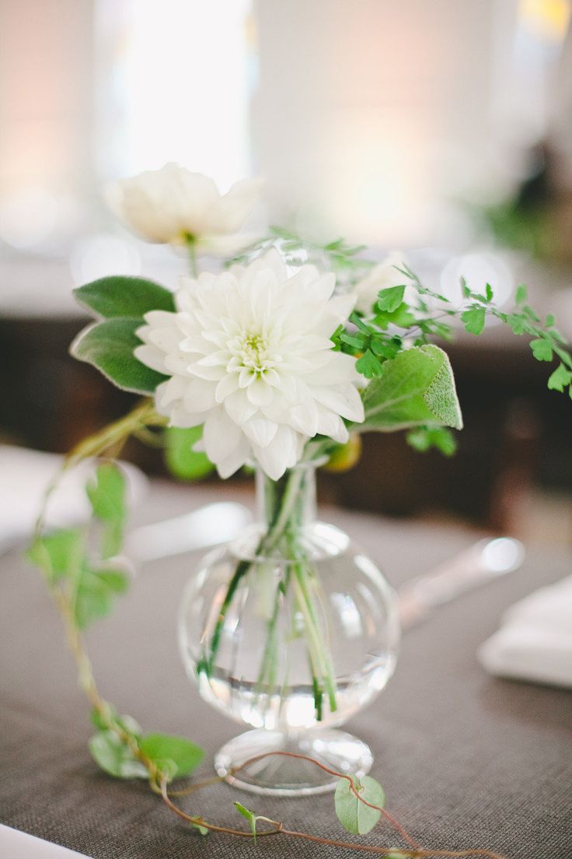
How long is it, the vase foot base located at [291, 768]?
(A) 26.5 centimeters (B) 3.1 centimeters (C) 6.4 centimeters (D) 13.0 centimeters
(C)
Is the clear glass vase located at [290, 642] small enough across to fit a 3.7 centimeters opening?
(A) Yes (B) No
(B)
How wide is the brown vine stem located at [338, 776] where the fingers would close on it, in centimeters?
0.2 centimeters
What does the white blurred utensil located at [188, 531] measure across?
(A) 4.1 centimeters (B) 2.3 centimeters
(B)
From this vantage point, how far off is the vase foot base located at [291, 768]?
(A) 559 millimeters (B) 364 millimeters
(A)
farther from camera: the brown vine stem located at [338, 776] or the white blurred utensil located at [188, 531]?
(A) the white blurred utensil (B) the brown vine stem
(A)
